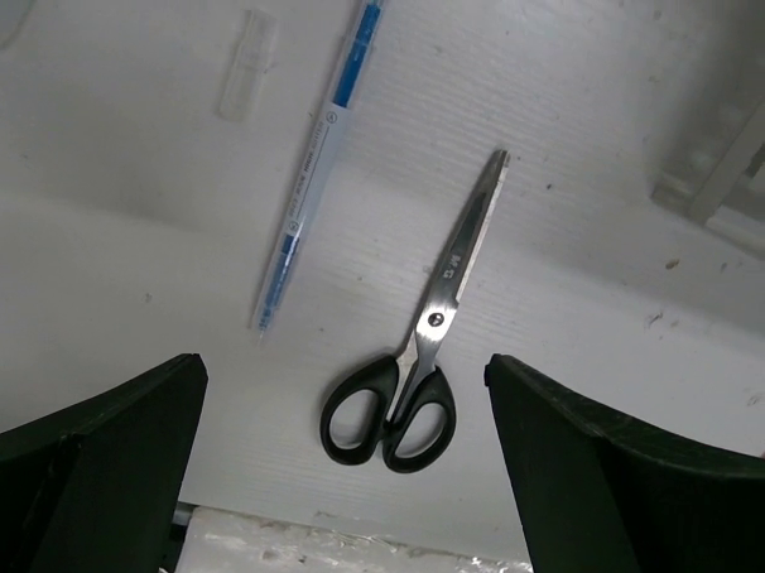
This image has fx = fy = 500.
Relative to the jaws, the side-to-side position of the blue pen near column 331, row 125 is 5 millimetres to the left.
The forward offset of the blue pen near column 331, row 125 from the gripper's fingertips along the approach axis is 76 millimetres.
